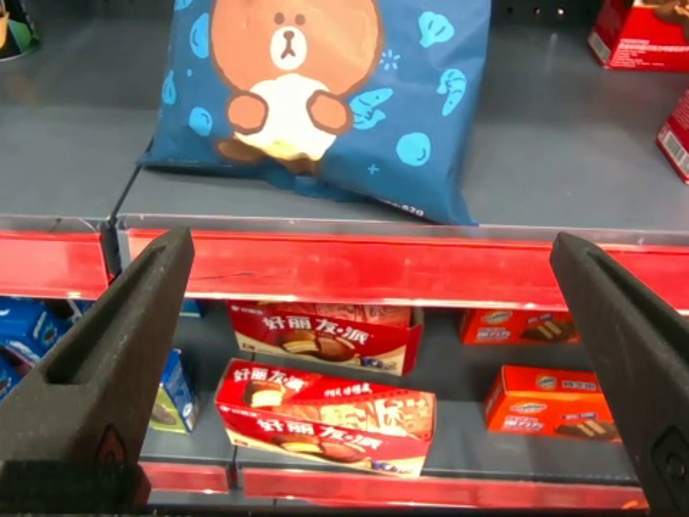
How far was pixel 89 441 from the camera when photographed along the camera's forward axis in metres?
0.07

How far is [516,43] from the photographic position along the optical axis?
1.333 ft

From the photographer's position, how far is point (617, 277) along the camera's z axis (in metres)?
0.10

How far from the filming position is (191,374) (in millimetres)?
627

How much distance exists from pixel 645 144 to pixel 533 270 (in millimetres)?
135

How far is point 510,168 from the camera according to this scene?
286 millimetres

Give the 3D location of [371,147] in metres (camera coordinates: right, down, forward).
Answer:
(0.012, -0.051, 0.217)

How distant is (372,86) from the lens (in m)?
0.21

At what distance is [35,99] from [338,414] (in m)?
0.38

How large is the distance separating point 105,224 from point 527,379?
46.8 centimetres

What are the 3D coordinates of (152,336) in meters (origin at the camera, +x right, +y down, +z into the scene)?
(-0.038, 0.016, 0.094)

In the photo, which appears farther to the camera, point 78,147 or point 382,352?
point 382,352

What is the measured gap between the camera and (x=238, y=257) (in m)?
0.25

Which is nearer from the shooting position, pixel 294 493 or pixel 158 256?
pixel 158 256

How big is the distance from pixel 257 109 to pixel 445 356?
1.666ft

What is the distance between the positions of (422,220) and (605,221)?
0.10 m

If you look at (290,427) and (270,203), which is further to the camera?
(290,427)

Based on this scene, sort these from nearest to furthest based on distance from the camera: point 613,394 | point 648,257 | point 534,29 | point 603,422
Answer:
1. point 613,394
2. point 648,257
3. point 534,29
4. point 603,422

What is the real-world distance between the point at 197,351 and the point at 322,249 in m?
0.46

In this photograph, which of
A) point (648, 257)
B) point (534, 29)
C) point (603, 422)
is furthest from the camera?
point (603, 422)

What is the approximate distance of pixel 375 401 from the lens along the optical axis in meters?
0.49

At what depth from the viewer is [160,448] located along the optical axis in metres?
0.57

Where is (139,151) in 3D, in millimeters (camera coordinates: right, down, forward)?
(-131, -68, 299)
